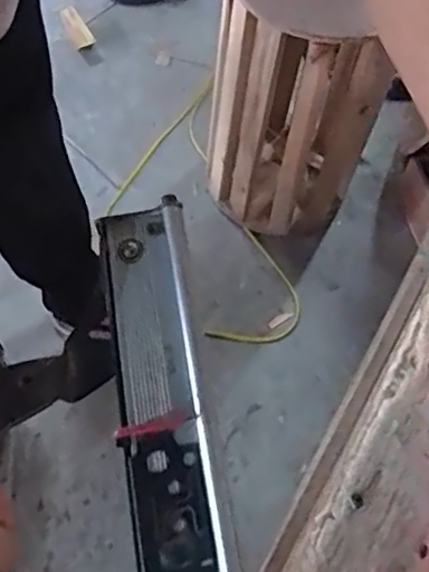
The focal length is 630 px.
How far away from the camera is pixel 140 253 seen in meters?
0.334

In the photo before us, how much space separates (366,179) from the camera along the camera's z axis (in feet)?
4.580

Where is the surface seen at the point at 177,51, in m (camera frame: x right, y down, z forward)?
(-0.099, -0.620, 1.566)

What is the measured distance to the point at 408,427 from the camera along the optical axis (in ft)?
1.362

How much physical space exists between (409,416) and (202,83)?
4.188 feet

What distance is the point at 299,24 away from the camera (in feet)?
2.793

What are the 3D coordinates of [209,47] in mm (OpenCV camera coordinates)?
(-13, -634, 1569)

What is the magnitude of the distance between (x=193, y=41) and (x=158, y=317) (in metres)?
1.404

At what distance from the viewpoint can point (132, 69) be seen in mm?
1548

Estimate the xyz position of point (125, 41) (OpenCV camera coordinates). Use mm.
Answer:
(-236, -648, 1567)

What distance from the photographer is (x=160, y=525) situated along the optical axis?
0.307 meters

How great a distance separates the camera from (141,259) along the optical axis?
0.334 metres

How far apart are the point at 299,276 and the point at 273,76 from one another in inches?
18.97

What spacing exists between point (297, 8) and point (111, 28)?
2.855 feet

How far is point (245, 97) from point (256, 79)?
6.5cm

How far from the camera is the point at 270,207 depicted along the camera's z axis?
1.305m

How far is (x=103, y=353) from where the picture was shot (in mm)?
347
